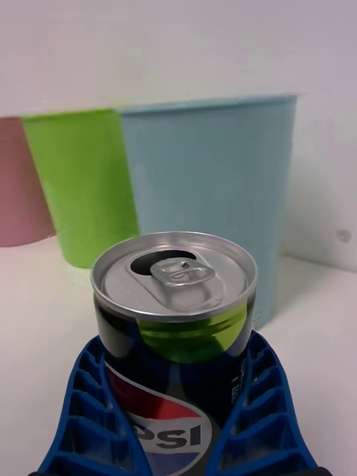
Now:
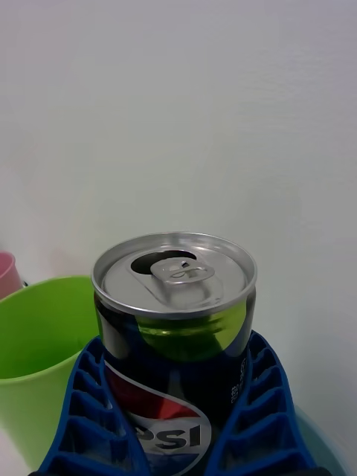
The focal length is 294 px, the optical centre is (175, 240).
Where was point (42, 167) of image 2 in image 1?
[65, 31]
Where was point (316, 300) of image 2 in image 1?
[275, 61]
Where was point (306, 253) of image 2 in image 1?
[268, 24]
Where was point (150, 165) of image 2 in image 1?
out of view
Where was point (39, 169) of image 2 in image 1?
[61, 35]
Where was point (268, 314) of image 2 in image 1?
[243, 91]
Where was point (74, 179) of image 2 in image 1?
[94, 32]
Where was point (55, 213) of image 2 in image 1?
[73, 77]
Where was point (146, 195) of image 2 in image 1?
[156, 23]
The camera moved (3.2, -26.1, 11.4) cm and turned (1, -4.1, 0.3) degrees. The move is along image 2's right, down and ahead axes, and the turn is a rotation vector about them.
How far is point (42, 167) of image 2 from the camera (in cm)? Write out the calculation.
Match in image 1: (65, 31)
Lens distortion: too large to triangulate
Estimated depth ≈ 42.9 cm
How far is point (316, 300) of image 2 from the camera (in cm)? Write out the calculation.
Match in image 1: (275, 61)
Lens distortion: small
With the camera's turn undone = (275, 61) rotated by (-1, 4.1, -0.3) degrees = (297, 63)
Parallax in y = 63 - 300 = -237 px
Pixels from centre = 63 - 240 = -177 px
Depth = (focal length × move down - pixels from centre × move ahead) / parallax = (294 × (-26.1) - (-177) × 11.4) / (-237) = (-7673.4 - (-2017.8)) / (-237) = -5655.6 / (-237) = 23.9 cm
